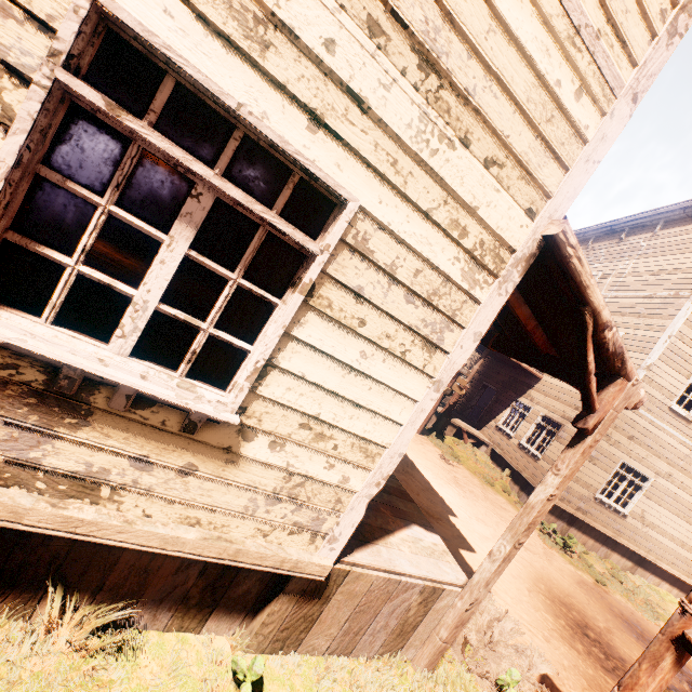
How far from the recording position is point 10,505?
5.88 ft

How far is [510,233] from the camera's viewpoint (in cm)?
240

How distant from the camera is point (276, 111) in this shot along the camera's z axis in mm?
1728

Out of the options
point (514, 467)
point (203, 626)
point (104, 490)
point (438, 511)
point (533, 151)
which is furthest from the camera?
point (514, 467)

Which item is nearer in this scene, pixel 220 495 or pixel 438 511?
pixel 220 495

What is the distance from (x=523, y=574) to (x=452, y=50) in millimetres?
9051

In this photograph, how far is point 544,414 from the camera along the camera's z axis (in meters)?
14.0

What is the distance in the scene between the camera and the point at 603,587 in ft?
31.3

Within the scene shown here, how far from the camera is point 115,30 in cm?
147

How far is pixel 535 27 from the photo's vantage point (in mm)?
2029

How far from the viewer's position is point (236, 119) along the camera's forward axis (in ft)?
5.57

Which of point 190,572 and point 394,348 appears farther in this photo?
point 190,572

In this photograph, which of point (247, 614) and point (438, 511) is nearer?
point (247, 614)

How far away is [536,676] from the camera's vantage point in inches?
183

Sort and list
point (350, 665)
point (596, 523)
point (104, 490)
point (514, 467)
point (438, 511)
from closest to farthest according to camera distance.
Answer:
point (104, 490) → point (350, 665) → point (438, 511) → point (596, 523) → point (514, 467)

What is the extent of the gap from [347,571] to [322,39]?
3.62m

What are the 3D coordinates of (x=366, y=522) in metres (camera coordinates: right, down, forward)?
(0.21, 1.86, 3.64)

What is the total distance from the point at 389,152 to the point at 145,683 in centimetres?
373

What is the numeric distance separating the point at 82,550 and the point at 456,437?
1554 cm

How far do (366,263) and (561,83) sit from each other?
1691mm

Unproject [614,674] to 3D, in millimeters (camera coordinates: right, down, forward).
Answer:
(4511, 5509, 5809)

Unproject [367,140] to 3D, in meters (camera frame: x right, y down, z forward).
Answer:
(0.12, -1.14, 1.91)

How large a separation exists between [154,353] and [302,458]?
121 inches
